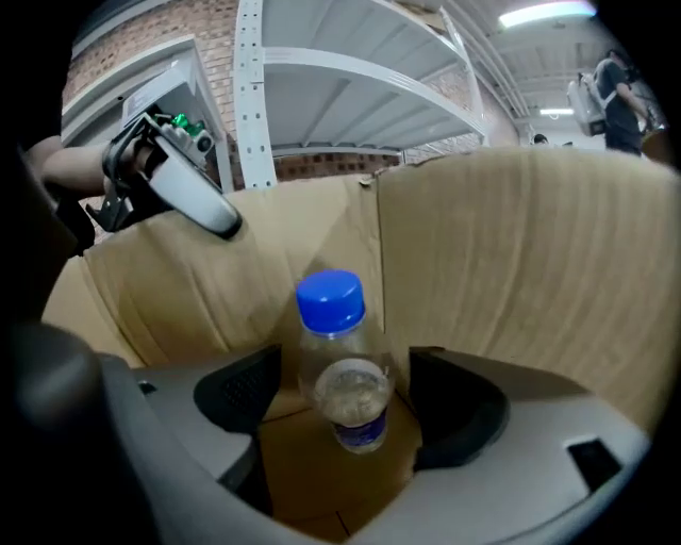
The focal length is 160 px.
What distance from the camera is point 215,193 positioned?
8.3 centimetres

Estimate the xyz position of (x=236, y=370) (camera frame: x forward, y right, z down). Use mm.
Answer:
(48, -39, 38)

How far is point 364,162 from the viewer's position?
3.127 ft

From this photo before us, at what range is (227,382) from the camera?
4.1 centimetres

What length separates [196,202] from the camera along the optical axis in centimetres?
7.9

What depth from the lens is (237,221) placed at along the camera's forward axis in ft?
0.33

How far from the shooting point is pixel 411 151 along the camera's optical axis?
3.272ft

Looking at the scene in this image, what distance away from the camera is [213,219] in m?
0.09

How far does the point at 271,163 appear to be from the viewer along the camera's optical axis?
0.711 feet

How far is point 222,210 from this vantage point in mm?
91

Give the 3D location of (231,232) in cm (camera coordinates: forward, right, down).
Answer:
(10.2, -8.0, -2.7)

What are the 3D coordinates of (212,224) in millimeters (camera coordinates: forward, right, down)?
(90, -87, -31)
